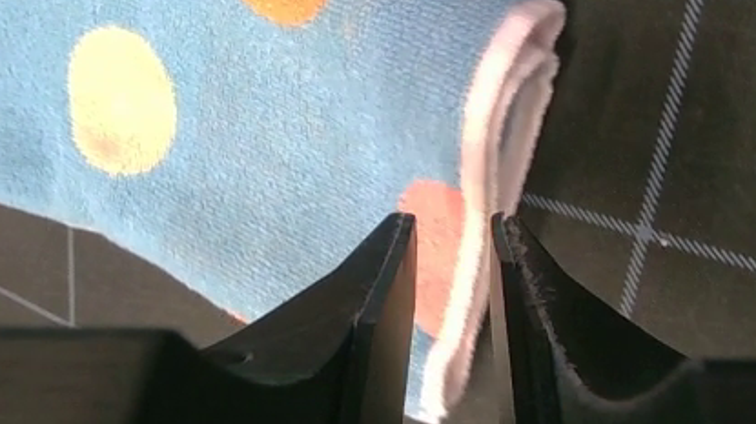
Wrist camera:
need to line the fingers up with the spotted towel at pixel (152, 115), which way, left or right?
left
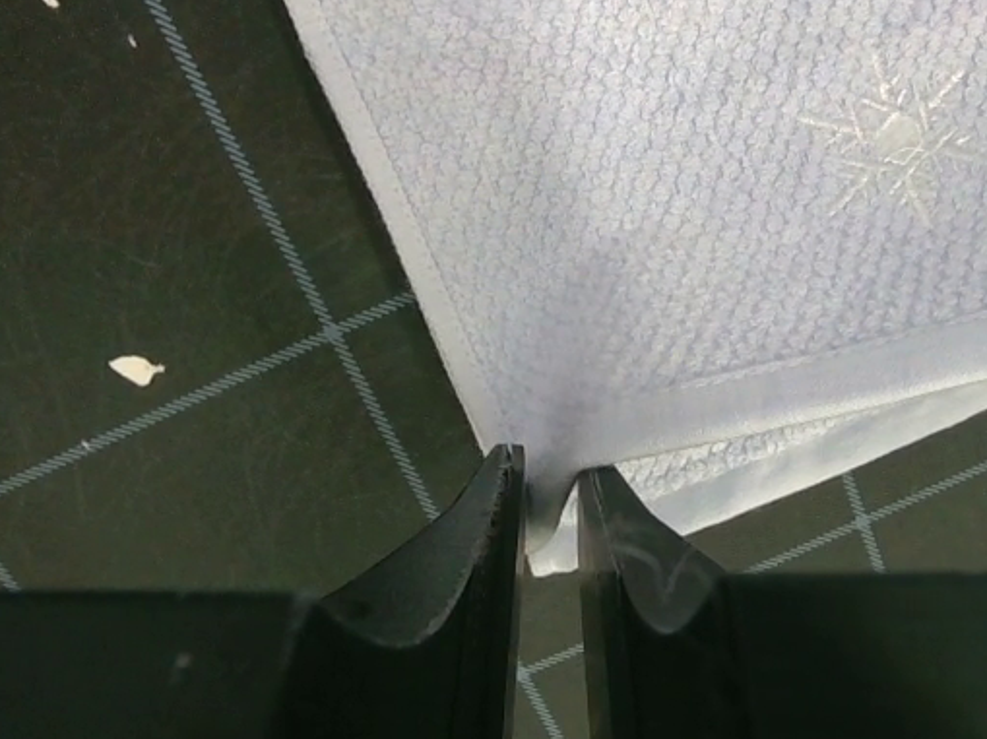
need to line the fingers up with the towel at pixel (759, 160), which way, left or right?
right
